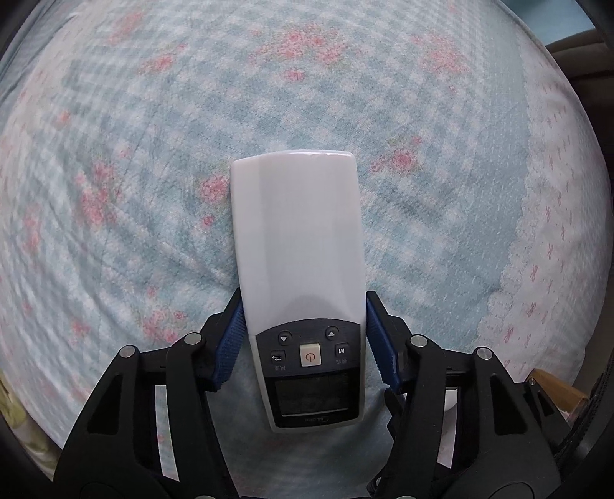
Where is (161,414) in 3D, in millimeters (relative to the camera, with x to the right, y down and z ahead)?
(-102, 126, 106)

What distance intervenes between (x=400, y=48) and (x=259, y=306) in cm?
17.5

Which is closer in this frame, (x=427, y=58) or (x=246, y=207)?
(x=246, y=207)

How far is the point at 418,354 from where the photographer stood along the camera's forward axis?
66 mm

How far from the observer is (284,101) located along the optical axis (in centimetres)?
10.7

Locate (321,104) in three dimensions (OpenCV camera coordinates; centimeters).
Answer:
(0.7, -6.8, 10.9)

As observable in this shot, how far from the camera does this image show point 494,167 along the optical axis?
12.3cm

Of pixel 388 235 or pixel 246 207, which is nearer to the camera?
pixel 246 207

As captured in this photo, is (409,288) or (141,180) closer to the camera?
(141,180)

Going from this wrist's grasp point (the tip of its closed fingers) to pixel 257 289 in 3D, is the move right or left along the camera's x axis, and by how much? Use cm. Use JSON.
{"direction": "left", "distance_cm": 2.0}

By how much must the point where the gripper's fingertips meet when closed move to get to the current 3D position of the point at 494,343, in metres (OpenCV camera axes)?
(0.153, 0.053, 0.001)

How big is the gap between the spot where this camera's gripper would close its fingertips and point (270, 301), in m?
0.040

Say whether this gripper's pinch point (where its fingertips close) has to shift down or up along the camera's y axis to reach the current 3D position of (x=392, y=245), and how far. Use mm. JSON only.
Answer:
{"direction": "up", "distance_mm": 30}

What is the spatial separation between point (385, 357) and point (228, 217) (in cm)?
9.0

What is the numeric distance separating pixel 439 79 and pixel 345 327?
16.4 cm

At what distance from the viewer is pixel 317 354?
0.310 feet

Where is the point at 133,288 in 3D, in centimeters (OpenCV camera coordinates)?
(-9.6, 2.9, 10.3)

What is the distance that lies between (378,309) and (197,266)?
0.087 metres

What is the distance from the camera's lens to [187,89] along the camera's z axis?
10.0 centimetres

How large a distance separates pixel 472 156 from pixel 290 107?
117 mm

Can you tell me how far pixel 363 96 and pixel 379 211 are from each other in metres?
0.064

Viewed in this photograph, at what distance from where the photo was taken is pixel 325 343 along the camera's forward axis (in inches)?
3.74

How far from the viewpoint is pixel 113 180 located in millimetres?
98

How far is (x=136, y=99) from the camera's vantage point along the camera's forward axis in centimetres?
9.6

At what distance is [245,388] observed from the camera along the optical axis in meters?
0.111
